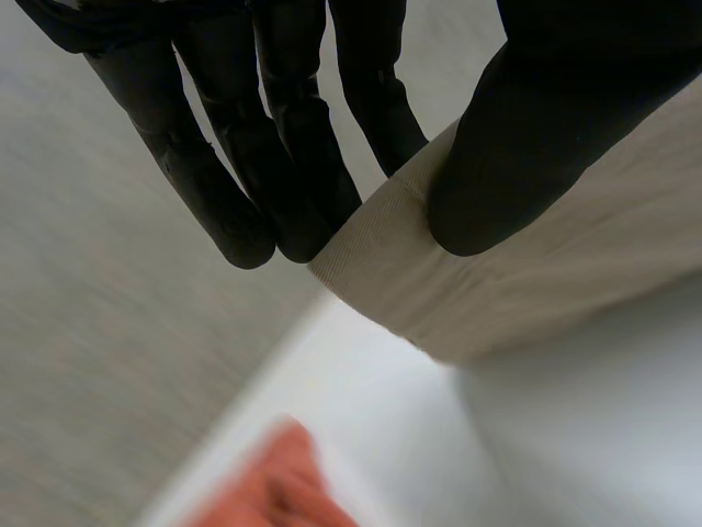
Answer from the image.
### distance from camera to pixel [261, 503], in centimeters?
28.9 centimeters

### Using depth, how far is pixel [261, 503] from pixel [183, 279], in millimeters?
356 millimeters

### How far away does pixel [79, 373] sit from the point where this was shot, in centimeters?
52.8 centimeters

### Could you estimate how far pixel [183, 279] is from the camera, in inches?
22.5 inches

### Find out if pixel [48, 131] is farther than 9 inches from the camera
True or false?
True

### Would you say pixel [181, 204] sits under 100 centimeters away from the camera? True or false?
True

